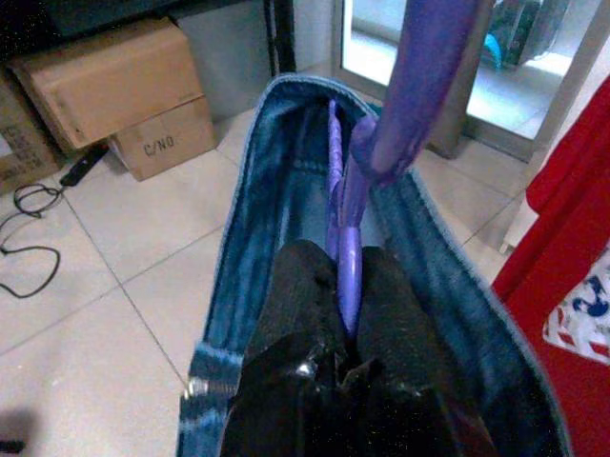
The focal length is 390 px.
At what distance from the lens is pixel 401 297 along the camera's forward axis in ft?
0.231

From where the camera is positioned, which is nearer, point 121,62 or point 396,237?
point 396,237

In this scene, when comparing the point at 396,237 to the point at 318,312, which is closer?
the point at 318,312

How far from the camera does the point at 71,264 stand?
1.038 meters

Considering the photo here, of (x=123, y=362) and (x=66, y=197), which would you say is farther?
(x=66, y=197)

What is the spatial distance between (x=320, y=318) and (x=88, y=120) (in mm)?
1197

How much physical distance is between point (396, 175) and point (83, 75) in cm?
115.9

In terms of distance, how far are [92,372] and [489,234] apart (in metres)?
1.021

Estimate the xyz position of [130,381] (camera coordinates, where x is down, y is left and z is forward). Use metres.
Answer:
(0.342, 0.378, 0.828)

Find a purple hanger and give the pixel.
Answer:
[347, 223]

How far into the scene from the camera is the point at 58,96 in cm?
98.2

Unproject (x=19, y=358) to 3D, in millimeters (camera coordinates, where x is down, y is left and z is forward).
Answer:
(309, 652, 875)

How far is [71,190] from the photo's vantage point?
1241 mm

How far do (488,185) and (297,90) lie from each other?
3.707ft

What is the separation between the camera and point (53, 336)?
905mm

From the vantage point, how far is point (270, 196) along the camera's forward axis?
186 millimetres

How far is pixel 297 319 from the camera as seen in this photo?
64 mm

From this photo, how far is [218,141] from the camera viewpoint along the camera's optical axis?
4.547 ft
